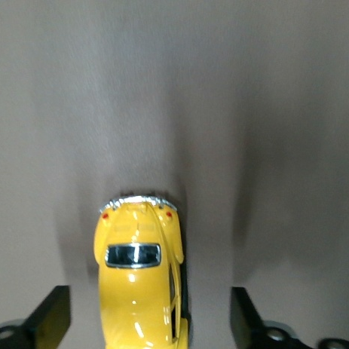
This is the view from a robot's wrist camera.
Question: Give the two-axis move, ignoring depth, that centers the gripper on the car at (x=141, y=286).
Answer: left: 0.3 centimeters and up: 1.6 centimeters

